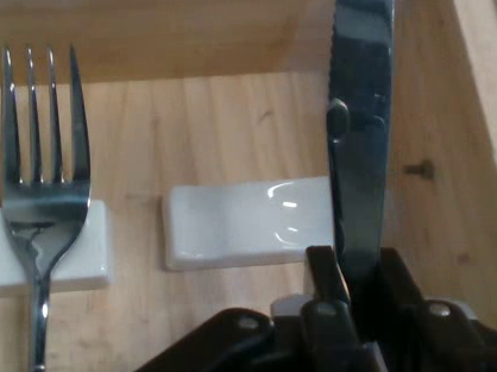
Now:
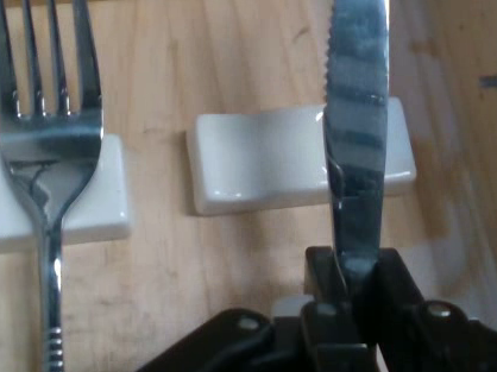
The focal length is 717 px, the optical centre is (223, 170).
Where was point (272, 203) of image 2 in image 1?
[233, 263]
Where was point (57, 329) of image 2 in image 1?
[42, 366]
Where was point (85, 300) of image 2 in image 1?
[67, 341]
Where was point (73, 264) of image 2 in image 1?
[58, 310]
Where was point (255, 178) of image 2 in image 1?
[218, 241]
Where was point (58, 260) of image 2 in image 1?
[46, 306]
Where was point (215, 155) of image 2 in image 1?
[184, 220]
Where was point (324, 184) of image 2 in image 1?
[277, 248]
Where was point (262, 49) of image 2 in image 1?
[231, 129]
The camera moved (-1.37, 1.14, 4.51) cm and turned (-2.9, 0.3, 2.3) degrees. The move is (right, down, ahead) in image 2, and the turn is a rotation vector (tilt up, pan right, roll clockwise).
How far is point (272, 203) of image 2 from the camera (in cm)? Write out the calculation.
Same point in image 1: (233, 263)
Lens distortion: small
Without the rotation = (233, 263) rotated by (2.9, -0.3, -2.3) degrees = (232, 226)
Parallax in x = 232 - 272 = -40 px
Pixels from centre = 232 - 223 = 9 px
Depth = (focal length × move right - pixels from centre × move ahead) / parallax = (717 × (-1.37) - 9 × 4.51) / (-40) = (-982.29 - 40.59) / (-40) = -1022.88 / (-40) = 25.6 cm
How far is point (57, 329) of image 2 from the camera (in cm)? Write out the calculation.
Same point in image 1: (42, 366)
Lens distortion: small
Without the rotation = (42, 366) rotated by (2.9, -0.3, -2.3) degrees = (48, 335)
Parallax in x = 48 - 57 = -9 px, too small to triangulate
Estimated depth ≈ 22.7 cm
